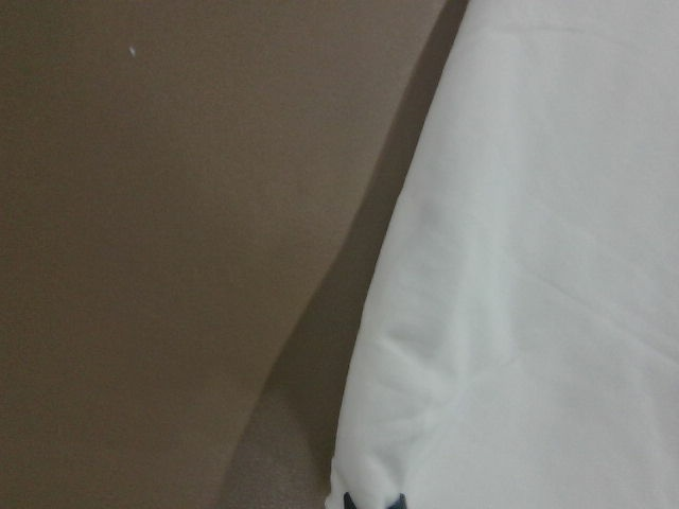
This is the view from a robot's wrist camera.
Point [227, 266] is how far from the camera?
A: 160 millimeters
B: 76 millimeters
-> A: 160 millimeters
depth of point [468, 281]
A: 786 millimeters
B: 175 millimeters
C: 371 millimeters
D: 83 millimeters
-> B: 175 millimeters
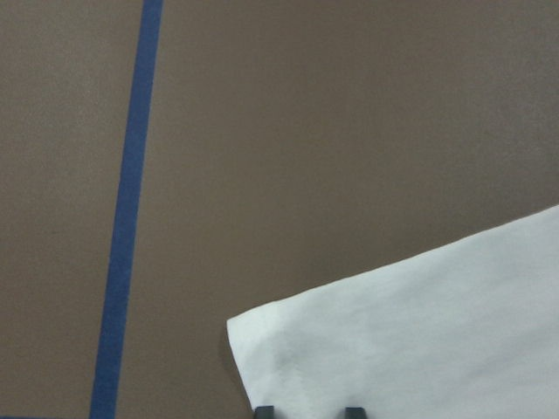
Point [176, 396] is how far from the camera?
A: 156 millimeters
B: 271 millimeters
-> A: 156 millimeters
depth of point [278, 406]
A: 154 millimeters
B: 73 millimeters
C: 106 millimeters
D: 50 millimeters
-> A: 154 millimeters
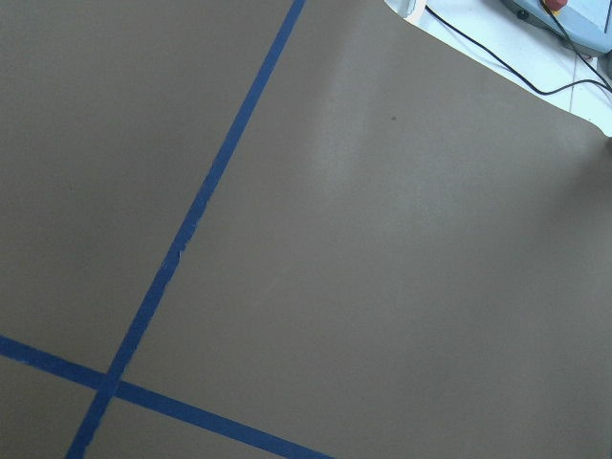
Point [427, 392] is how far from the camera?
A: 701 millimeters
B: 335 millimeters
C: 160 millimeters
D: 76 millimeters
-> B: 335 millimeters
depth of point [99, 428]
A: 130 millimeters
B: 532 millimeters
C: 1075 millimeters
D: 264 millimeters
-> D: 264 millimeters
